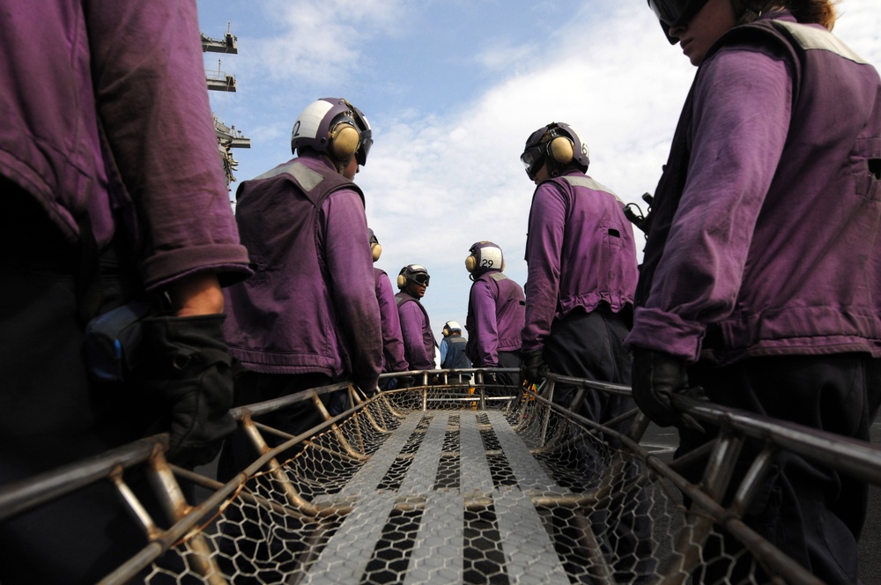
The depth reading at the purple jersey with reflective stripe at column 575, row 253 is 2.1m.
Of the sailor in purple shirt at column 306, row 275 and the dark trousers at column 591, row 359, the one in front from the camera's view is the sailor in purple shirt.
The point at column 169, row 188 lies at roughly 0.9m from the camera.
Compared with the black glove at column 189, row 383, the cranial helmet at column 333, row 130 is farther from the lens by 1.1m.
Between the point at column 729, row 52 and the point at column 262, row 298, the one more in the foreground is the point at column 729, row 52.
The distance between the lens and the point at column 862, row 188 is 1.0m.
